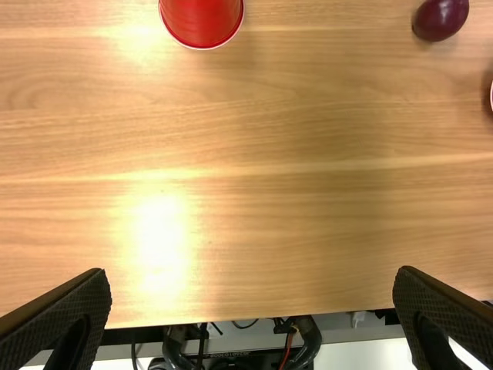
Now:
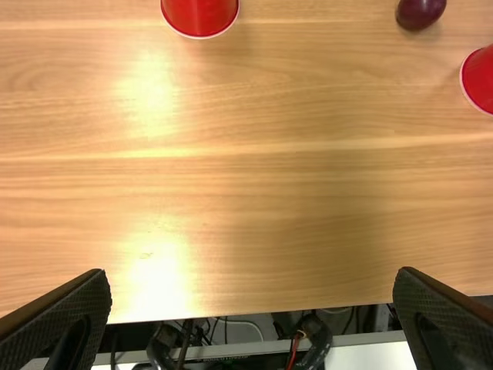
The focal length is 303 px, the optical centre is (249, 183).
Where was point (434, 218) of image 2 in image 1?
[423, 236]
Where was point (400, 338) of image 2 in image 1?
[380, 338]
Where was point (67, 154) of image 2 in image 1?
[74, 175]
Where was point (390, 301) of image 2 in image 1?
[375, 309]
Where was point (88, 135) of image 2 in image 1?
[94, 156]
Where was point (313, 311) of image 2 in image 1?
[307, 315]
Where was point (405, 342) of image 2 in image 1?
[384, 341]
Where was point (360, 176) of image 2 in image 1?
[359, 196]
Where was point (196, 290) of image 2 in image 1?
[200, 299]
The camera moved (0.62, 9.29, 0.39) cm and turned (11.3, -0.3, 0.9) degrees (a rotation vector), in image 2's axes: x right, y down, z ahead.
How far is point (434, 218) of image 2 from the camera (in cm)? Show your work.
In image 1: (423, 236)
Lens distortion: small
With the camera's turn undone = (423, 236) rotated by (-11.3, 0.3, -0.9) degrees = (436, 298)
Shift in y = 298 - 218 = 80 px
Pixels from centre = 298 - 183 = 115 px
Depth = (focal length × move down - pixels from centre × move ahead) / shift = (303 × 9.29 - 115 × 0.39) / 80 = (2814.87 - 44.85) / 80 = 2770.02 / 80 = 34.6 cm
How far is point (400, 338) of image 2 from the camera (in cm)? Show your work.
In image 1: (380, 338)
Lens distortion: small
With the camera's turn undone = (380, 338) rotated by (-11.3, 0.3, -0.9) degrees = (403, 421)
Shift in y = 421 - 338 = 83 px
Pixels from centre = 421 - 183 = 238 px
Depth = (focal length × move down - pixels from centre × move ahead) / shift = (303 × 9.29 - 238 × 0.39) / 83 = (2814.87 - 92.82) / 83 = 2722.05 / 83 = 32.8 cm
